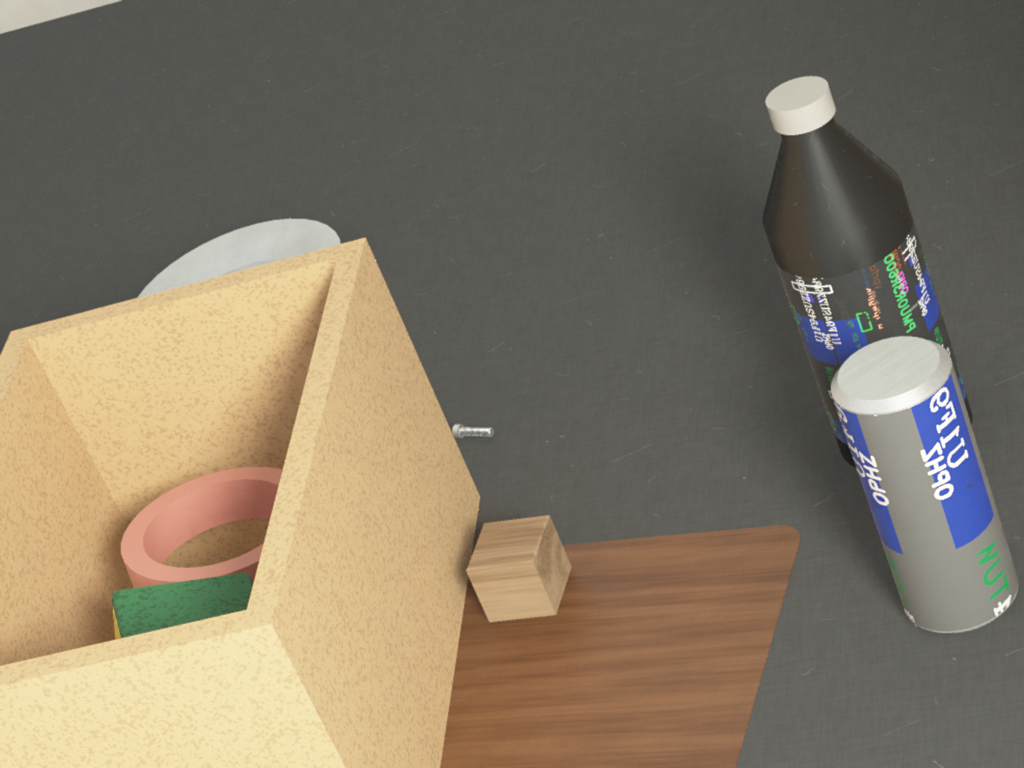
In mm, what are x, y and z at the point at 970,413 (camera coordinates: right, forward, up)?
(229, 1260, -15)

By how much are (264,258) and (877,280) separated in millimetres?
579

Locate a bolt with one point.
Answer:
[471, 431]

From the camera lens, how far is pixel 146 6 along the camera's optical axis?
2118 mm

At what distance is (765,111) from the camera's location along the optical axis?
1598 millimetres

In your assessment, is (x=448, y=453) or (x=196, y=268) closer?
(x=448, y=453)

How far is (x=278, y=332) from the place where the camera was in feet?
4.226

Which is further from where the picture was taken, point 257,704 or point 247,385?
point 247,385

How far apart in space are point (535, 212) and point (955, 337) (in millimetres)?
356

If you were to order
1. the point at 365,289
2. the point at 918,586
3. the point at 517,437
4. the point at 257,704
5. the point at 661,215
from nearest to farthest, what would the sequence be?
the point at 257,704, the point at 918,586, the point at 365,289, the point at 517,437, the point at 661,215

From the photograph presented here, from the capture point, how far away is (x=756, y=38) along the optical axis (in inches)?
66.33

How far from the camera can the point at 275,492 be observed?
1270mm

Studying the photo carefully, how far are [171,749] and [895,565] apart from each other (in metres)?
0.329

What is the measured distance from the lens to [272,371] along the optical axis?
4.272 feet

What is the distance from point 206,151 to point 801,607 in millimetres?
792

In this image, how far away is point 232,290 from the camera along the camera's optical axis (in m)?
1.276

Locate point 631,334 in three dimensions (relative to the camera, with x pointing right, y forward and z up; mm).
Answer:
(68, 1437, 28)

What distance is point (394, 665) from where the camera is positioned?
1.155 meters

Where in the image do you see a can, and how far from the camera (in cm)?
(925, 483), 108.6 cm
